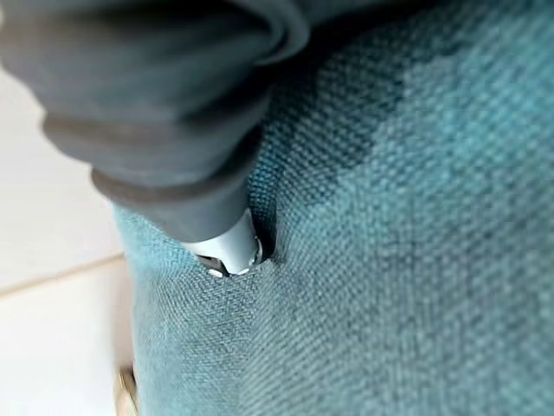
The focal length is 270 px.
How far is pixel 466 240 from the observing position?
6.3cm

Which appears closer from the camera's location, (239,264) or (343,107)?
(343,107)

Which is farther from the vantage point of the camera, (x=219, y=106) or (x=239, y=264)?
(x=239, y=264)

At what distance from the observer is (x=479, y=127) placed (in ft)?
0.197

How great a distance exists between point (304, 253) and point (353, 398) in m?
0.045

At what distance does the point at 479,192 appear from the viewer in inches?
2.43

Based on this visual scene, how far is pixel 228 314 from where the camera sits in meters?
0.117

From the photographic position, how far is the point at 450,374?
0.220ft

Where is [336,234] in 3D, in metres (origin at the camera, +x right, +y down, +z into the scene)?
(0.022, 0.004, 0.083)

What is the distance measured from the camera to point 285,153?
0.087 m

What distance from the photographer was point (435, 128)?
0.064 m

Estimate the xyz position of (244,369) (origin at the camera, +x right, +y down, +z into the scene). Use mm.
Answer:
(-7, 55, 101)

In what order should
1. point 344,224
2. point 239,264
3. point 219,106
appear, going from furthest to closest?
point 239,264 > point 344,224 > point 219,106

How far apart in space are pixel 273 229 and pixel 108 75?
6.8 centimetres

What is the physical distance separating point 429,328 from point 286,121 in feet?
0.221

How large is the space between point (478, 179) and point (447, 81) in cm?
2.3

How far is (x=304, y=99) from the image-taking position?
0.078 metres
